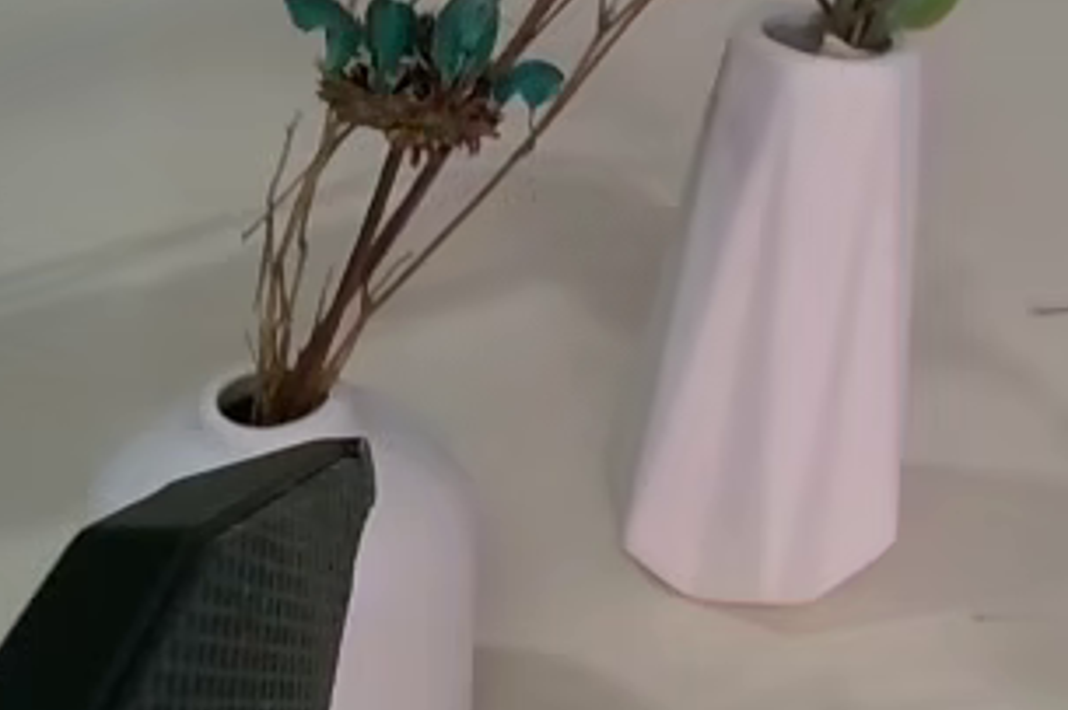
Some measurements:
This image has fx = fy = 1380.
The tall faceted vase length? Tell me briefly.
I'd say 5.7 in.

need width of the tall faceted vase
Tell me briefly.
Close to 2.3 in.

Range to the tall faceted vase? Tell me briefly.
That's 12.7 in.

